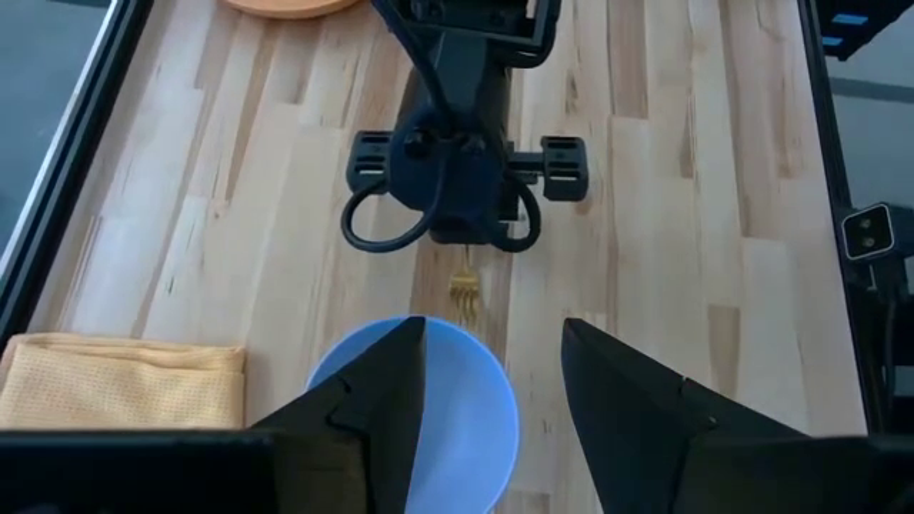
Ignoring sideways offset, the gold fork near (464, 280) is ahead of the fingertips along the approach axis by 11.6 in.
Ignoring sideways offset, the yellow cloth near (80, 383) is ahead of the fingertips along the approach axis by 8.1 in.
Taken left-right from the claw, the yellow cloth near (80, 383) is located 12.1 in left.
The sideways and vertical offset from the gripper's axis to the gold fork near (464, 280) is 0.3 in left and 4.1 in down.
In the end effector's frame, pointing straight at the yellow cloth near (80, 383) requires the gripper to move down.
